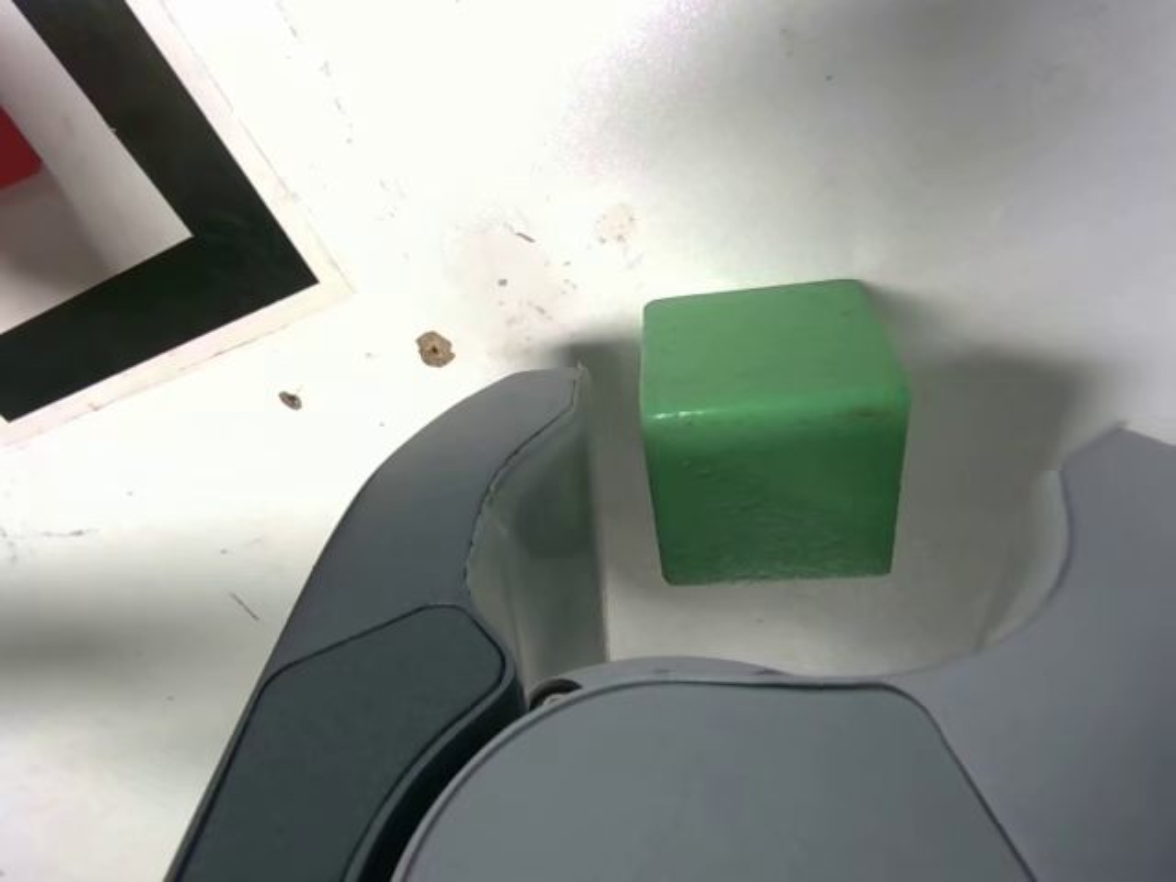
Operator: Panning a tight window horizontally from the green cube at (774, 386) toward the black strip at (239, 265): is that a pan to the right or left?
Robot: Left.
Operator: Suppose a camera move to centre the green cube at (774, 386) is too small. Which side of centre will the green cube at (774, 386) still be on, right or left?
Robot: Right.
